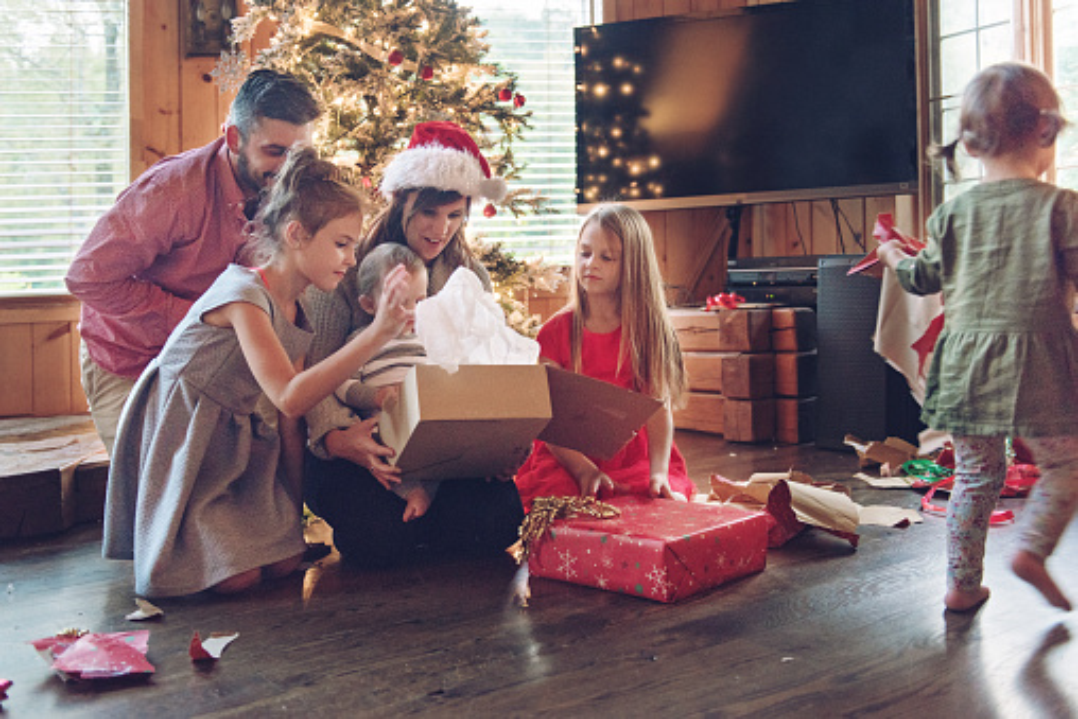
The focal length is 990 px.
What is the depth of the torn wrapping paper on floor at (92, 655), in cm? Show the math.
Edge pixels: (31, 644), (149, 637)
True span ≈ 17.3 cm
Span in pixels = √((149 − 31)² + (644 − 637)²) = 118 px
Distance = focal length × true span ÷ span in pixels = 990 × 17.3 ÷ 118 = 145.1 cm
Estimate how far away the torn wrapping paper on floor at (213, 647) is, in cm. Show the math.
Edge pixels: (190, 638), (237, 639)
True span ≈ 7.0 cm
Span in pixels = √((237 − 190)² + (639 − 638)²) = 47 px
Distance = focal length × true span ÷ span in pixels = 990 × 7.0 ÷ 47 = 147.4 cm
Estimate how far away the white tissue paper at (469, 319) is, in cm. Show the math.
Edge pixels: (421, 342), (538, 343)
True span ≈ 20.4 cm
Span in pixels = √((538 − 421)² + (343 − 342)²) = 117 px
Distance = focal length × true span ÷ span in pixels = 990 × 20.4 ÷ 117 = 172.6 cm
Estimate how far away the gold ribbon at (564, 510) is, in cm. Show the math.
Edge pixels: (515, 563), (620, 509)
True span ≈ 22.4 cm
Span in pixels = √((620 − 515)² + (563 − 509)²) = 118 px
Distance = focal length × true span ÷ span in pixels = 990 × 22.4 ÷ 118 = 187.9 cm
